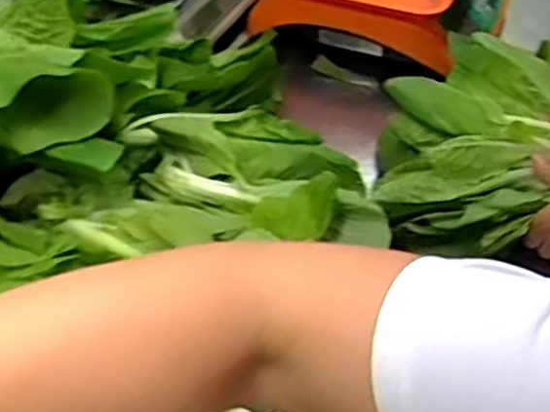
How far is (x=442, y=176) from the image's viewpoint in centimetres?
68.8

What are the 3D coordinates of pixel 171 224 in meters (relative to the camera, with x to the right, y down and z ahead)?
(-0.078, 0.014, 0.584)

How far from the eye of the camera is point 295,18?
0.872 m

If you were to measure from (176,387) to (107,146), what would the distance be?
313 mm

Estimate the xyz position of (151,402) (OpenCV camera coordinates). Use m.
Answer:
(-0.049, 0.078, 0.308)

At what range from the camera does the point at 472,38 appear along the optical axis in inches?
30.03

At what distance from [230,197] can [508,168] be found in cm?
25.5

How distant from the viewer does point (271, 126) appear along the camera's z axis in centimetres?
72.6

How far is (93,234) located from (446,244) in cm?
30.4

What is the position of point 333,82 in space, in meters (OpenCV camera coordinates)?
(0.067, -0.144, 0.891)

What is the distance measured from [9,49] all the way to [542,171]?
0.469 meters

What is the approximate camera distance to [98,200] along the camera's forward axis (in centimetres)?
63.2

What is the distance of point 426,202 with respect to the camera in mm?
689

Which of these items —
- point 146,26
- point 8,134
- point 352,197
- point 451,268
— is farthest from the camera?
point 146,26

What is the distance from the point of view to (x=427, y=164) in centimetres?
69.4

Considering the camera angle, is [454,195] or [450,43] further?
[450,43]

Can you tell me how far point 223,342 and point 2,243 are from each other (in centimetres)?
32.4

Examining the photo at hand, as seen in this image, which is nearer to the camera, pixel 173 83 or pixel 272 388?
pixel 272 388

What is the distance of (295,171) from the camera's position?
705 millimetres

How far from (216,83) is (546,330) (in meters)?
0.556

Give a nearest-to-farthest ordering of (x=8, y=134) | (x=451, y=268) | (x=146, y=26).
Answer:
(x=451, y=268), (x=8, y=134), (x=146, y=26)

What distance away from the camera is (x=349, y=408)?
0.315 m
